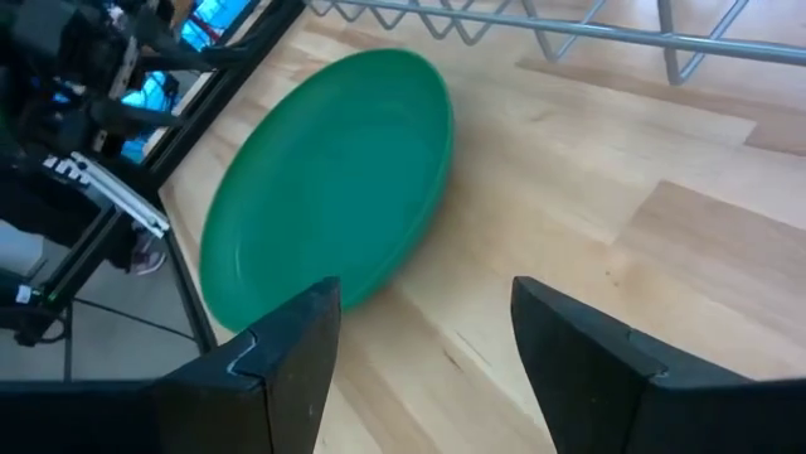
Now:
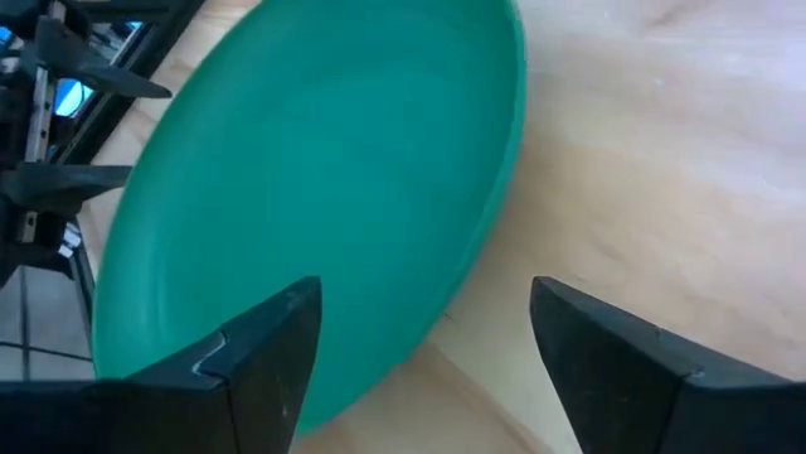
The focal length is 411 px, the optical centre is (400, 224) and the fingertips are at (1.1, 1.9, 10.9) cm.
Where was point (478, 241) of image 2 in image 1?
[416, 226]
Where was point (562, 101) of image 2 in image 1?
[477, 155]
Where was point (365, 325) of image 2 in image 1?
[364, 276]
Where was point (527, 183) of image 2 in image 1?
[453, 199]
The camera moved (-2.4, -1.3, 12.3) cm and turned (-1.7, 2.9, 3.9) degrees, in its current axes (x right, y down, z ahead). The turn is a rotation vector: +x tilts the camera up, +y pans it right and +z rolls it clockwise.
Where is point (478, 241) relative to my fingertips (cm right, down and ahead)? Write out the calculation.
Same point in image 1: (416, 226)
Lens distortion: small
Without the rotation = (416, 226) rotated by (1.7, -2.9, -3.9) degrees = (395, 213)
Parallax in x = 395 - 478 = -83 px
Pixels from centre = 395 - 400 = -5 px
Depth = (focal length · move right - pixels from centre · move ahead) / parallax = (411 · (-2.4) - (-5) · 12.3) / (-83) = (-986.4 - (-61.5)) / (-83) = -924.9 / (-83) = 11.1 cm
Right of the camera = (x - centre x) · depth / focal length = (478 - 400) · 11.1 / 411 = 2.1 cm
Down from the camera = (y - centre y) · depth / focal length = (241 - 224) · 11.1 / 411 = 0.5 cm
Offset = (right, down, depth) - fingertips = (2.1, 0.5, 11.1) - (1.1, 1.9, 10.9) = (1.0, -1.4, 0.2) cm
If I closed now, would that point be between the fingertips? maybe
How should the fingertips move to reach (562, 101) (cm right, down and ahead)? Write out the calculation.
Same point in image 1: (477, 155)
Lens distortion: small
Without the rotation = (477, 155) rotated by (1.7, -2.9, -3.9) degrees = (451, 139)
Parallax in x = 451 - 562 = -111 px
Pixels from centre = 451 - 400 = 51 px
Depth = (focal length · move right - pixels from centre · move ahead) / parallax = (411 · (-2.4) - 51 · 12.3) / (-111) = (-986.4 - 627.3) / (-111) = -1613.7 / (-111) = 14.5 cm
Right of the camera = (x - centre x) · depth / focal length = (562 - 400) · 14.5 / 411 = 5.7 cm
Down from the camera = (y - centre y) · depth / focal length = (101 - 224) · 14.5 / 411 = -4.3 cm
Offset = (right, down, depth) - fingertips = (5.7, -4.3, 14.5) - (1.1, 1.9, 10.9) = (4.6, -6.2, 3.6) cm
If I closed now, would that point be between the fingertips? no
